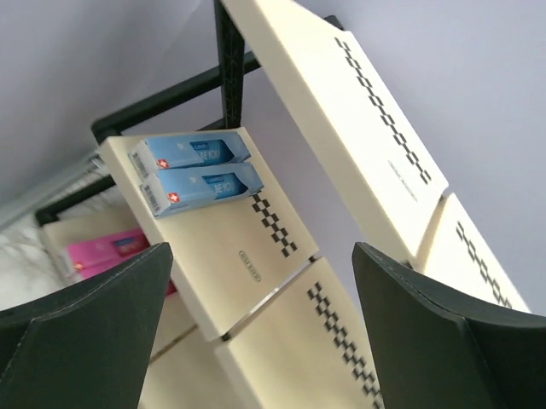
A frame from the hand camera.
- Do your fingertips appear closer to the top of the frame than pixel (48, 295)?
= yes
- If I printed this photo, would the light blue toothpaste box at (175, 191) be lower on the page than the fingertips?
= no
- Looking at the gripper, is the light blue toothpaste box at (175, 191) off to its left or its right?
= left
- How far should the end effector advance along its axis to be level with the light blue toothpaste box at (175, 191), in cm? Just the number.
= 14
